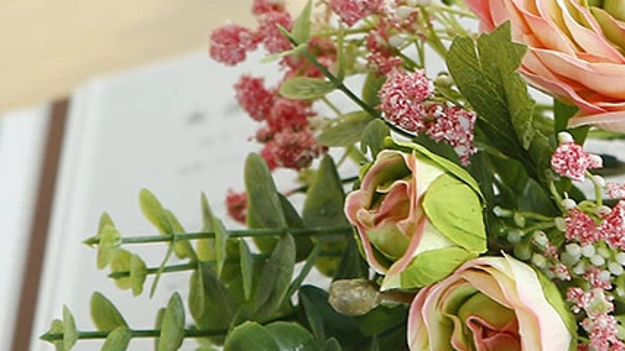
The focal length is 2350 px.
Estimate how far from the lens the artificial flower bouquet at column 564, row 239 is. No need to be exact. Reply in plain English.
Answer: The camera is 506 millimeters from the artificial flower bouquet at column 564, row 239.
